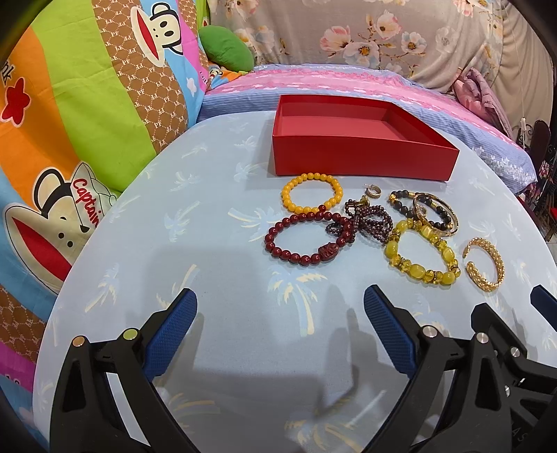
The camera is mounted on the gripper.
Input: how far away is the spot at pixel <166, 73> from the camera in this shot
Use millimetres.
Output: Looks like 319 mm.
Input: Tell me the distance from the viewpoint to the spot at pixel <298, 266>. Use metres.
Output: Its depth is about 0.16 m.
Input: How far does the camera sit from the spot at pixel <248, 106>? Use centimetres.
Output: It's 48 cm away.
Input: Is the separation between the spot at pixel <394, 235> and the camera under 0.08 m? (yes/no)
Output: No
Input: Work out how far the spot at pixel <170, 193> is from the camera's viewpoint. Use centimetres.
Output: Roughly 23 cm.
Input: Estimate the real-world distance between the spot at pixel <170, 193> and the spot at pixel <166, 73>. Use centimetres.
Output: Around 32 cm, point to point.
